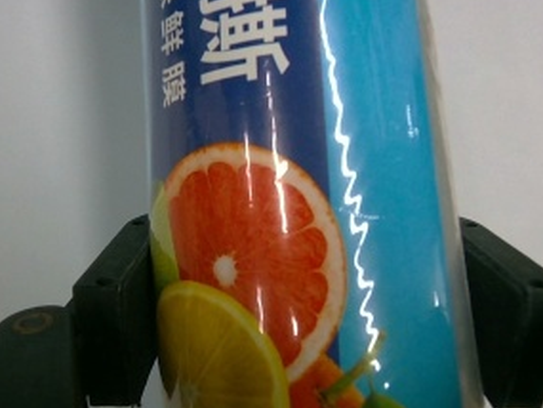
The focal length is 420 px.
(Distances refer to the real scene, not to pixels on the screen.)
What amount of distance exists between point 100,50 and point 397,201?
143mm

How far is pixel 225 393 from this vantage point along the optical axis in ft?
0.20

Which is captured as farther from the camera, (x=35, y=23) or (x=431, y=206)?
(x=35, y=23)

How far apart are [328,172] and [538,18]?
10.50 inches

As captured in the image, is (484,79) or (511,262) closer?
(511,262)

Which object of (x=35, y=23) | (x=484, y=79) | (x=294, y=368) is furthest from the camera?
(x=484, y=79)

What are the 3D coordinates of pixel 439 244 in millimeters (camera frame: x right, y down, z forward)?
(26, 7, 66)

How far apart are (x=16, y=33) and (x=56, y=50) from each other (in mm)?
14

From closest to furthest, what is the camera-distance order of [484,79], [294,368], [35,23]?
[294,368], [35,23], [484,79]

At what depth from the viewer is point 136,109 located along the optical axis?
0.537 feet

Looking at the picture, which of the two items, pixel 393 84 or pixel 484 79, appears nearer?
pixel 393 84

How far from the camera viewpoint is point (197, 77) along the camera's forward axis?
6.7 centimetres

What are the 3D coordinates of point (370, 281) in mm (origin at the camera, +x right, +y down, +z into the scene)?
(14, 11, 60)

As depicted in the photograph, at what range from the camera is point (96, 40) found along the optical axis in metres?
0.16

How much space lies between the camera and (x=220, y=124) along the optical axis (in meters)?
0.07

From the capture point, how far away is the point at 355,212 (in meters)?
0.06

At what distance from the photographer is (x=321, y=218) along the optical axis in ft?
0.20

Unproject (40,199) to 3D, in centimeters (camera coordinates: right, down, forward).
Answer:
(-8.4, -0.2, 14.9)

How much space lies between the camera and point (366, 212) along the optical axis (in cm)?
6.2

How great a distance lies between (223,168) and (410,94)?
0.106ft

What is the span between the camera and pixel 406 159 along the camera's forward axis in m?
0.07

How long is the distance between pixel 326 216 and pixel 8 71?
0.14 meters

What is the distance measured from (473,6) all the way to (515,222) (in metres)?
0.12
